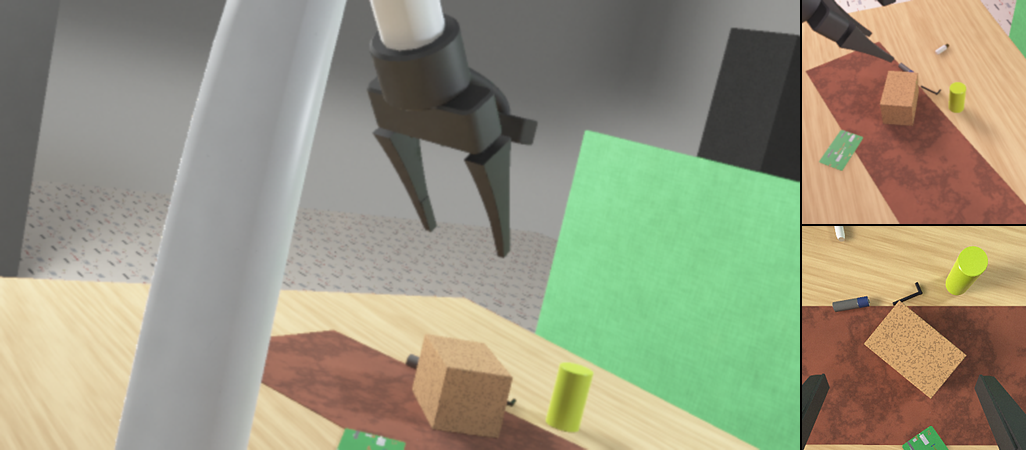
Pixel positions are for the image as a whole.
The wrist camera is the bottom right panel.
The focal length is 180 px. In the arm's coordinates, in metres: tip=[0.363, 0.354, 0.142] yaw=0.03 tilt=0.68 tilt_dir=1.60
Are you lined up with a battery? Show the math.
Battery: pixel (851, 304)
Going straight down, the gripper lands at: (902, 370)
Gap right in the image ≈ -0.072 m
Gap up in the image ≈ 0.089 m
Image right, in the arm's axes = (cos(yaw), sin(yaw)) = (cos(0.03), sin(0.03)) = (1.000, 0.030)
Image up, in the arm's axes = (-sin(yaw), cos(yaw)) = (-0.030, 1.000)
Move = gap right × image right + gap up × image up = -0.072 × (1.000, 0.030) + 0.089 × (-0.030, 1.000) = (-0.075, 0.087) m
Goal = tip + move = (0.363, 0.354) + (-0.075, 0.087) = (0.288, 0.441) m
Length of the move = √((-0.075)² + 0.087²) = 0.115 m
Lined up (within 0.02 m)? 0.115 ≥ 0.02, so no
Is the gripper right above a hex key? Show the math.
Hex key: pixel (911, 296)
Going straight down, the gripper lands at: (902, 370)
Gap right in the image ≈ 0.012 m
Gap up in the image ≈ 0.104 m
Image right, in the arm's axes = (cos(yaw), sin(yaw)) = (cos(0.03), sin(0.03)) = (1.000, 0.030)
Image up, in the arm's axes = (-sin(yaw), cos(yaw)) = (-0.030, 1.000)
Move = gap right × image right + gap up × image up = 0.012 × (1.000, 0.030) + 0.104 × (-0.030, 1.000) = (0.009, 0.104) m
Goal = tip + move = (0.363, 0.354) + (0.009, 0.104) = (0.372, 0.458) m
Length of the move = √(0.009² + 0.104²) = 0.104 m
Lined up (within 0.02 m)? 0.104 ≥ 0.02, so no
